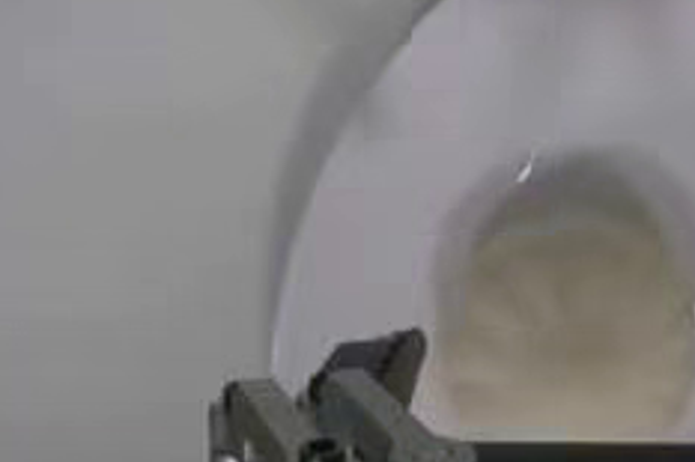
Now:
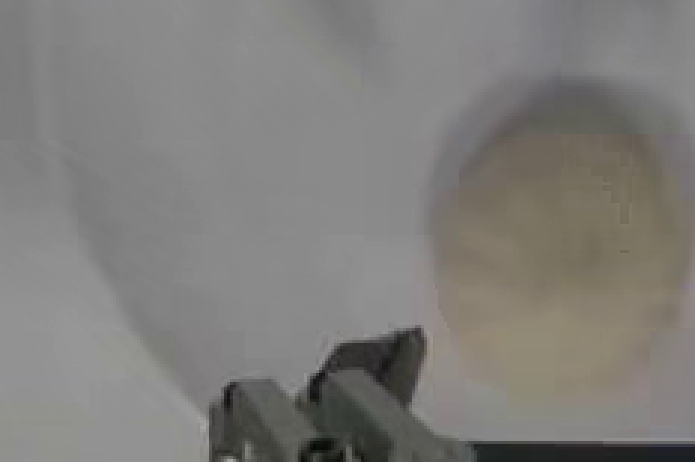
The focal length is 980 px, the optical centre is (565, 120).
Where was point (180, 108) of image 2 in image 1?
out of view
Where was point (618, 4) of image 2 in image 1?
out of view
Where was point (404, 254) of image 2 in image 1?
out of view
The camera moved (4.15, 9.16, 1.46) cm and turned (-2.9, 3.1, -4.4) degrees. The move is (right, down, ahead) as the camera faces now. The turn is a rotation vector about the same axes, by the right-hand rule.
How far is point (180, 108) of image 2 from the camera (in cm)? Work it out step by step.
Match in image 1: out of view, so can't triangulate
Estimated depth ~ 29.5 cm
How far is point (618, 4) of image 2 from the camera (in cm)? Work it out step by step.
Match in image 1: out of view, so can't triangulate
Estimated depth ~ 31.1 cm
